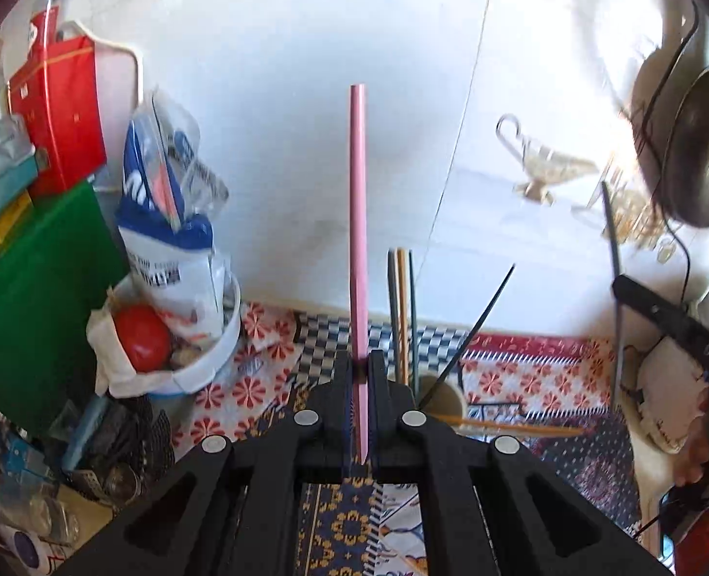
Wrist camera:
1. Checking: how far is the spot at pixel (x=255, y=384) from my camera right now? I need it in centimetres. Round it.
34 cm.
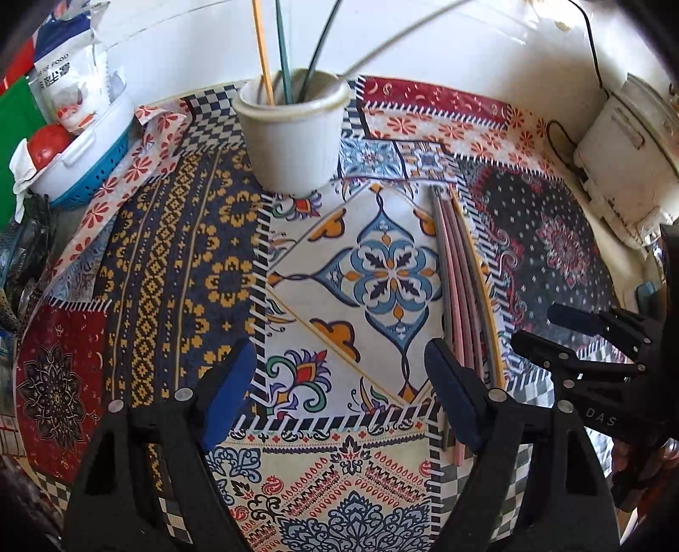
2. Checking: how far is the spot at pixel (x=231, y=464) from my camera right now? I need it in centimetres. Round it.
13 cm.
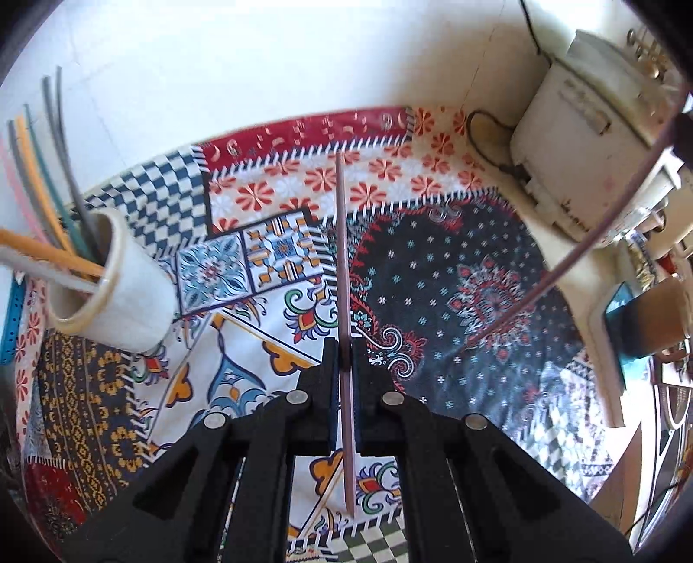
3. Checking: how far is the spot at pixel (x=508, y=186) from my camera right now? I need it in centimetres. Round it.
30 cm.
